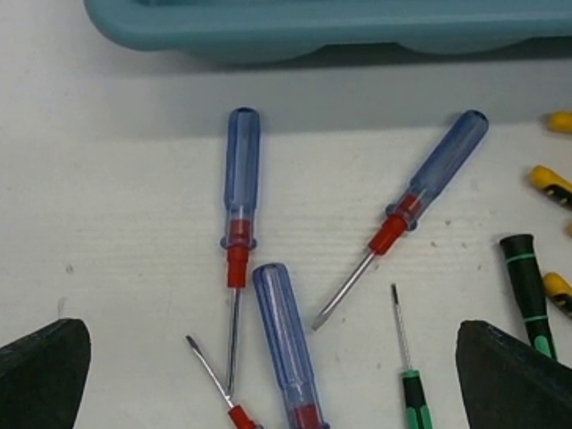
### Out of point 65,409 and point 258,148, which is closer in? Use a full sentence.
Between point 258,148 and point 65,409, the nearer to the camera turns out to be point 65,409.

### Give me the direct distance from point 415,241 to point 65,409. Use a full sentence.
The distance from point 415,241 to point 65,409 is 25.4 centimeters.

### i need the depth for point 415,241
Use a full sentence.
In this image, the depth of point 415,241 is roughly 35.4 centimeters.

